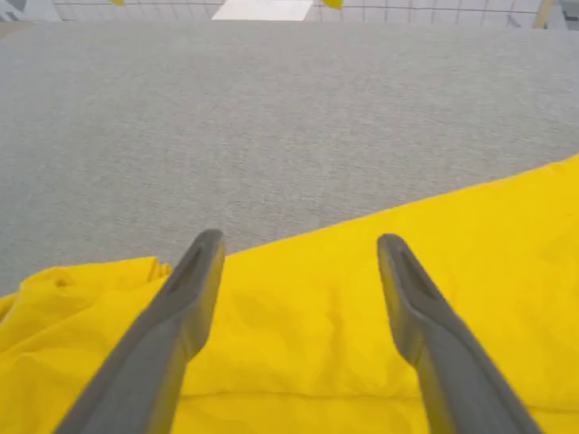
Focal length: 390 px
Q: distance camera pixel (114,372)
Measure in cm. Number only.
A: 6.7
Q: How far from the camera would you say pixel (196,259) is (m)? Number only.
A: 0.097
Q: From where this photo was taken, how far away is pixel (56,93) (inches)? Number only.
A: 14.7
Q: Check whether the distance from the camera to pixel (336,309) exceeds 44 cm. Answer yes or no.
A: No
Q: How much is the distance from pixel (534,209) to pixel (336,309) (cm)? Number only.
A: 11.9
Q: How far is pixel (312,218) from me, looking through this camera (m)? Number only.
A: 0.242
